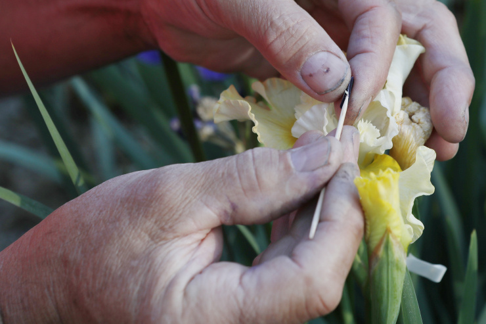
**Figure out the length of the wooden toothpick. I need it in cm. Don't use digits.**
six centimetres

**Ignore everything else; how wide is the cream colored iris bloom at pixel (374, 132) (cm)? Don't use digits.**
nine centimetres

